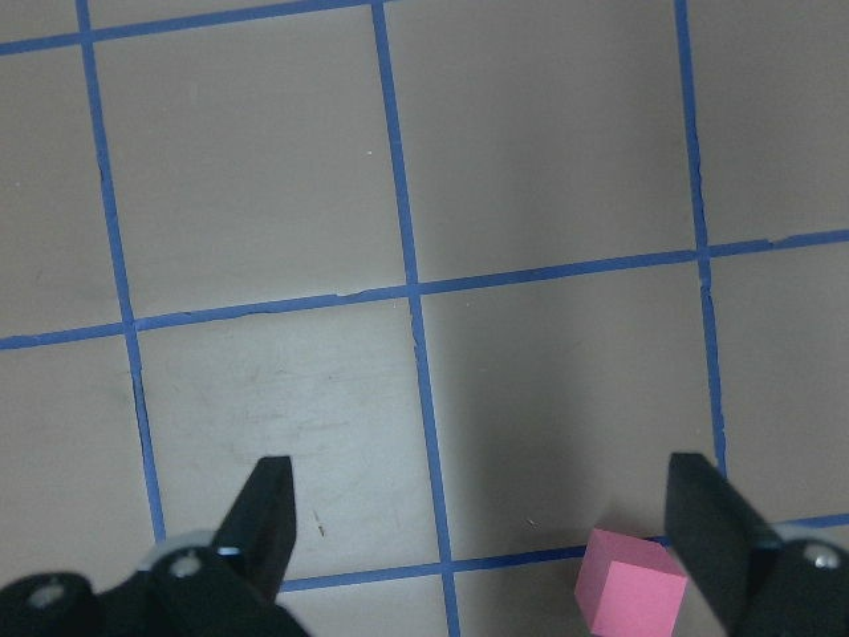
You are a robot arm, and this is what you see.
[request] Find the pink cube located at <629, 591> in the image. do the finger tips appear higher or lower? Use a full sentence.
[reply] The finger tips are higher in the image.
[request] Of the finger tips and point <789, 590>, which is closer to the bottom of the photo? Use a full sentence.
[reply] Point <789, 590> is closer to the bottom edge than the finger tips.
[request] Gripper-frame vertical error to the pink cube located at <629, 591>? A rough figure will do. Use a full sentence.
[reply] Aligning the fingers with the pink cube located at <629, 591>, as seen in the wrist camera, takes a vertical move of 23 cm down.
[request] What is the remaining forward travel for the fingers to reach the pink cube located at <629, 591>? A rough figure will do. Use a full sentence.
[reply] The approach depth from the fingertips to the pink cube located at <629, 591> is about 27 cm.
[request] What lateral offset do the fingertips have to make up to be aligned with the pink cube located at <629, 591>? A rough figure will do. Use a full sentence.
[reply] The left/right displacement of the pink cube located at <629, 591> relative to the tool tip is 13 cm right.
